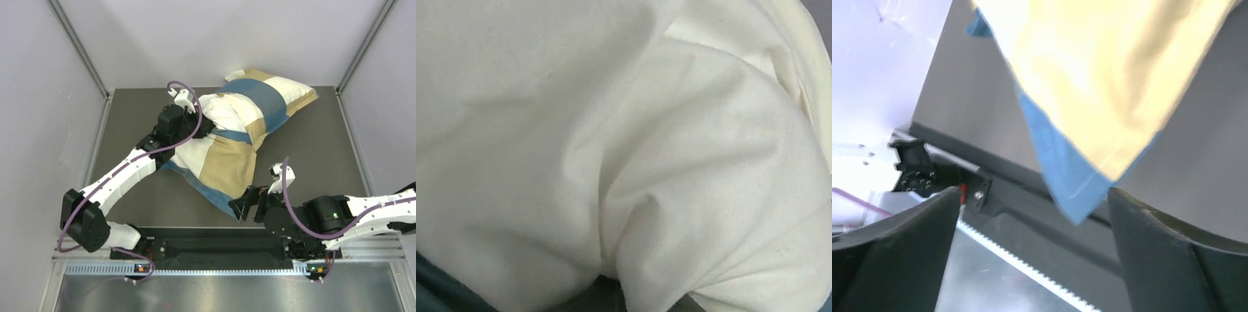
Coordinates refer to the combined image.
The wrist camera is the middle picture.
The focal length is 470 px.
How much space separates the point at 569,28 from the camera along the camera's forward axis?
4.60 inches

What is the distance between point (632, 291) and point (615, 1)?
68mm

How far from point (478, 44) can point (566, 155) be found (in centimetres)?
3.7

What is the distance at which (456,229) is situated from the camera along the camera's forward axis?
0.122 meters

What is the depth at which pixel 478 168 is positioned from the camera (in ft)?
0.394

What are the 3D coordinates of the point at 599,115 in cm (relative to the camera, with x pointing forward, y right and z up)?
(11.1, -0.6, 0.9)

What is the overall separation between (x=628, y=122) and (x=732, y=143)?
0.025 meters

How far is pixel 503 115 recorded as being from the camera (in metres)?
0.119

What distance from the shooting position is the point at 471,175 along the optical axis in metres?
0.120

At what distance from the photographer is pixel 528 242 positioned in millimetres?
115

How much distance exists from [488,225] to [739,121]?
6.7 cm

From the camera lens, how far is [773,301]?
0.121 m

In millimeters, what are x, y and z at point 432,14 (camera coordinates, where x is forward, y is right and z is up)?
(124, -48, 35)

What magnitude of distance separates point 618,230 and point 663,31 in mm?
48

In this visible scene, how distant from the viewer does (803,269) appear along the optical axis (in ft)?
0.417

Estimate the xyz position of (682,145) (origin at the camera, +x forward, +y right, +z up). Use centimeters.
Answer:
(10.7, 1.3, 0.2)

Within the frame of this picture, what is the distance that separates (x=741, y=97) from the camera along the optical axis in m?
0.113

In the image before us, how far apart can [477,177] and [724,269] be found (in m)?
0.065
